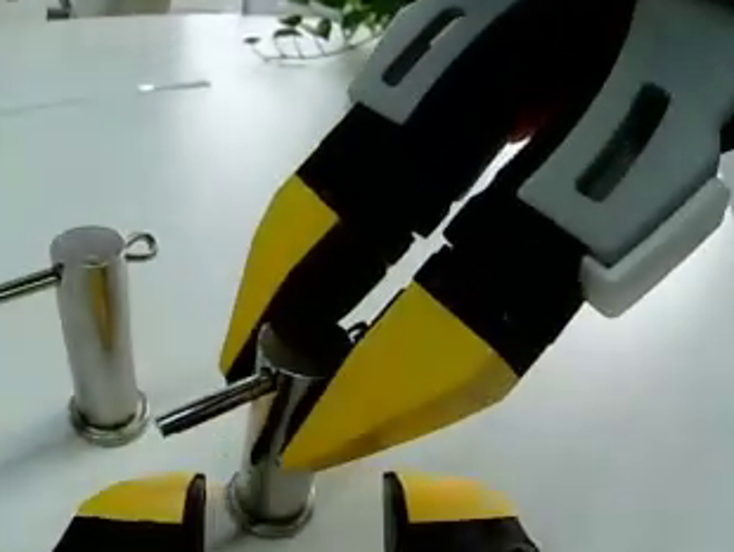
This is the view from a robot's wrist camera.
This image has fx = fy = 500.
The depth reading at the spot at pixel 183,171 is 295 mm.
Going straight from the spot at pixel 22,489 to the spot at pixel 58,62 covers 570 mm.
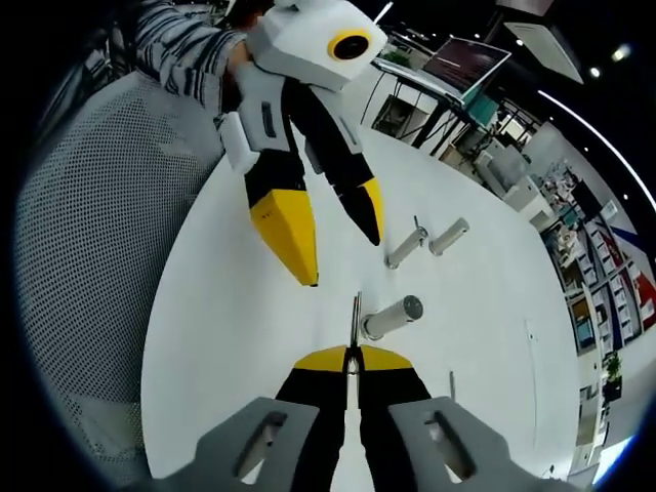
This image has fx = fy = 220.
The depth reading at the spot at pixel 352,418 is 140 mm.
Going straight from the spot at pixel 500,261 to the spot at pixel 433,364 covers 310 mm.
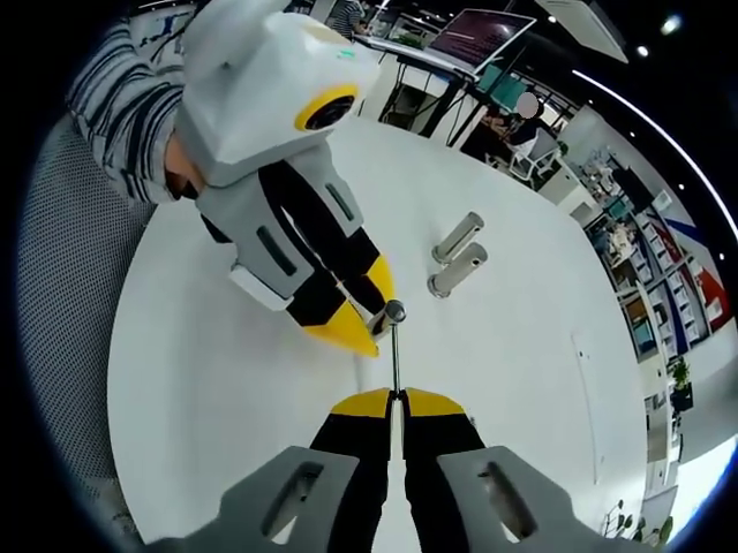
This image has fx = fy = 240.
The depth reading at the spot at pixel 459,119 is 1565 mm.
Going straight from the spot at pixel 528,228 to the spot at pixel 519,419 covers 373 mm.
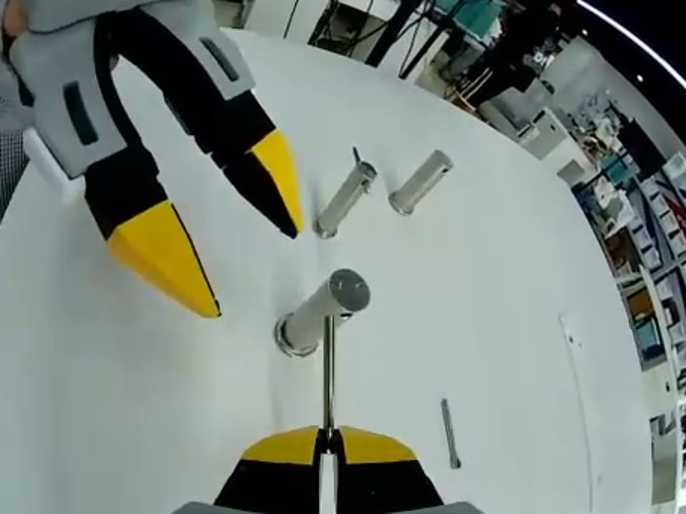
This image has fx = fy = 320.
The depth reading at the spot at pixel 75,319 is 118 mm.
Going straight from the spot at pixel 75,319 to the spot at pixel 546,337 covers 426 mm.
